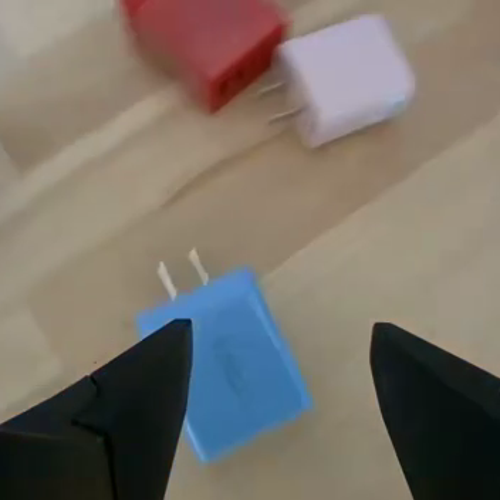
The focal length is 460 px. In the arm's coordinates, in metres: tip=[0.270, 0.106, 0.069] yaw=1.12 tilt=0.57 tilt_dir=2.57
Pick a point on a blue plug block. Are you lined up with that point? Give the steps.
Blue plug block: pixel (232, 361)
Where the gripper would land: (254, 348)
Error right in the image ≈ -0.008 m
Error up in the image ≈ -0.005 m
Image right, in the arm's axes = (cos(yaw), sin(yaw)) = (cos(1.12), sin(1.12)) = (0.436, 0.900)
Image up, in the arm's axes = (-sin(yaw), cos(yaw)) = (-0.900, 0.436)
Move = error right × image right + error up × image up = -0.008 × (0.436, 0.900) + (-0.005) × (-0.900, 0.436) = (0.001, -0.009) m
Target = tip + move = (0.270, 0.106) + (0.001, -0.009) = (0.271, 0.097) m
Distance to move = √(0.001² + (-0.009)²) = 0.009 m
Lined up (within 0.02 m)? 0.009 < 0.02, so yes
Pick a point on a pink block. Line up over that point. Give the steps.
Pink block: pixel (348, 78)
Where the gripper would land: (254, 348)
Error right in the image ≈ 0.038 m
Error up in the image ≈ 0.106 m
Image right, in the arm's axes = (cos(yaw), sin(yaw)) = (cos(1.12), sin(1.12)) = (0.436, 0.900)
Image up, in the arm's axes = (-sin(yaw), cos(yaw)) = (-0.900, 0.436)
Move = error right × image right + error up × image up = 0.038 × (0.436, 0.900) + 0.106 × (-0.900, 0.436) = (-0.079, 0.080) m
Target = tip + move = (0.270, 0.106) + (-0.079, 0.080) = (0.191, 0.186) m
Distance to move = √((-0.079)² + 0.080²) = 0.112 m
Already lined up (within 0.02 m)? 0.112 ≥ 0.02, so no
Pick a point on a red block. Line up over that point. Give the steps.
Red block: pixel (202, 40)
Where the gripper would land: (254, 348)
Error right in the image ≈ -0.020 m
Error up in the image ≈ 0.120 m
Image right, in the arm's axes = (cos(yaw), sin(yaw)) = (cos(1.12), sin(1.12)) = (0.436, 0.900)
Image up, in the arm's axes = (-sin(yaw), cos(yaw)) = (-0.900, 0.436)
Move = error right × image right + error up × image up = -0.020 × (0.436, 0.900) + 0.120 × (-0.900, 0.436) = (-0.117, 0.034) m
Target = tip + move = (0.270, 0.106) + (-0.117, 0.034) = (0.153, 0.140) m
Distance to move = √((-0.117)² + 0.034²) = 0.122 m
Already lined up (within 0.02 m)? 0.122 ≥ 0.02, so no
